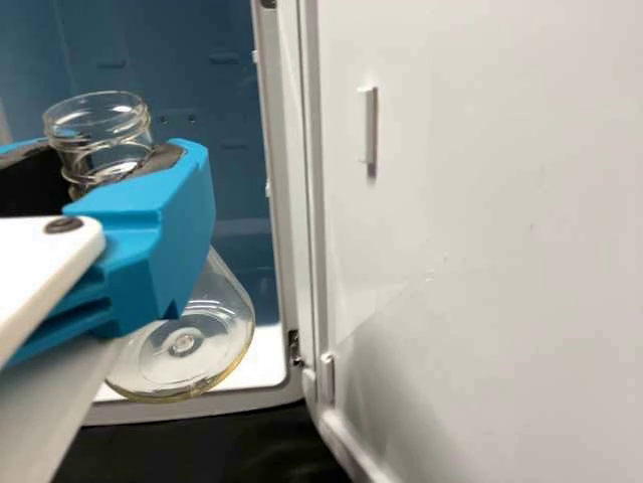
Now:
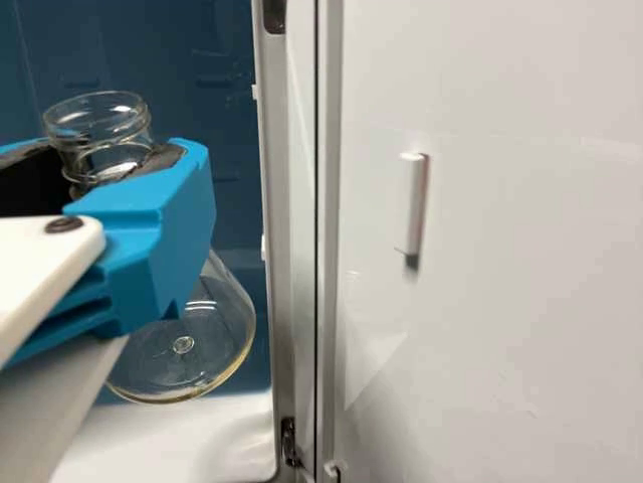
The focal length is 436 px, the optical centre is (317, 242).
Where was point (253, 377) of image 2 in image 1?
[265, 311]
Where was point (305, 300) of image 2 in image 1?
[301, 223]
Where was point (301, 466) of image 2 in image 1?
[305, 366]
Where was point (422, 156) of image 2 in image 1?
[372, 88]
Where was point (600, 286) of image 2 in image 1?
[472, 154]
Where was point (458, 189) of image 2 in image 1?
[395, 108]
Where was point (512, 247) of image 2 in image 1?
[427, 141]
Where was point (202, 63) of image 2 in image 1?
[212, 43]
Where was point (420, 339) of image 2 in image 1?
[379, 228]
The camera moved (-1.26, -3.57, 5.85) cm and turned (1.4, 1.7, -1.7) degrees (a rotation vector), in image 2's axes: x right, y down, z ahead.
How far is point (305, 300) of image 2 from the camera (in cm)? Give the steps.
Same point in image 1: (301, 223)
Lens distortion: small
With the camera's turn undone = (301, 223) rotated by (-1.4, -1.7, 1.7) degrees = (288, 233)
Shift in y = 233 - 300 = -67 px
Pixels from centre = 233 - 242 = -9 px
Depth = (focal length * move down - pixels from centre * move ahead) / shift = (436 * (-3.57) - (-9) * 5.85) / (-67) = (-1556.52 - (-52.65)) / (-67) = -1503.87 / (-67) = 22.4 cm
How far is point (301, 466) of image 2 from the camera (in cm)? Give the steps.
Same point in image 1: (305, 366)
Lens distortion: small
With the camera's turn undone = (305, 366) rotated by (-1.4, -1.7, 1.7) degrees = (288, 377)
Shift in y = 377 - 466 = -89 px
Pixels from centre = 377 - 242 = 135 px
Depth = (focal length * move down - pixels from centre * move ahead) / shift = (436 * (-3.57) - 135 * 5.85) / (-89) = (-1556.52 - 789.75) / (-89) = -2346.27 / (-89) = 26.4 cm
